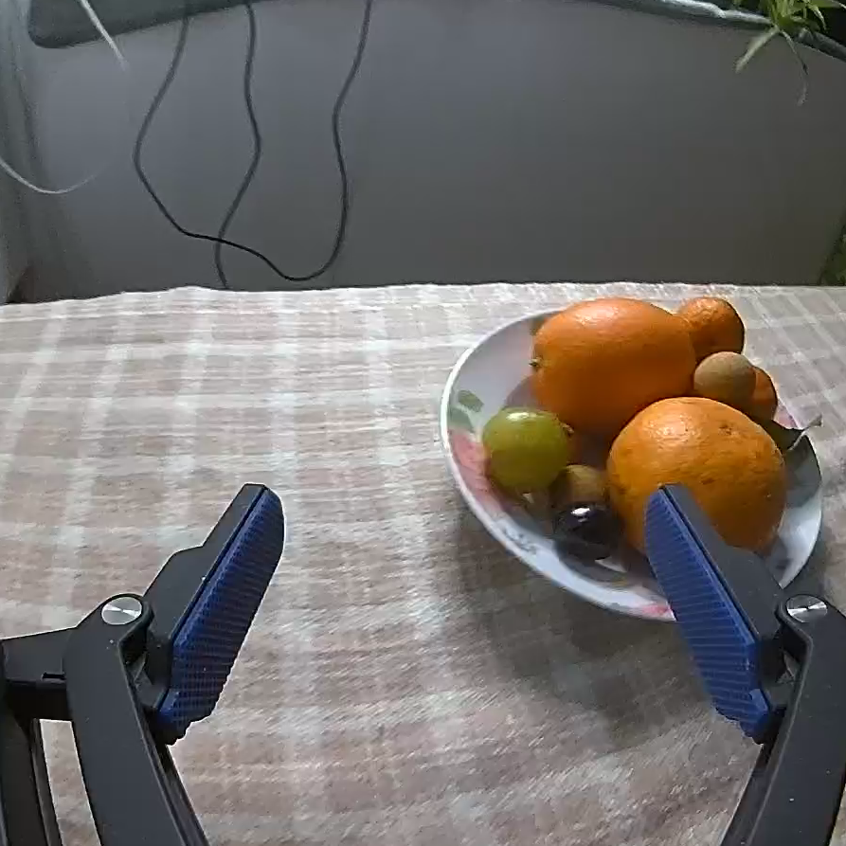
Question: Express, in the camera's frame, the shift needed to bring the white plate seen at x=488, y=380 to the location of the green fruit seen at x=525, y=444: left/right, up/down, forward/back.
Answer: 1.2 centimetres right, 2.0 centimetres down, 5.3 centimetres back

Question: Is the green fruit seen at x=525, y=444 too wide for fingers limited to a 2 centimetres opening? Reply YES or NO.
Answer: YES

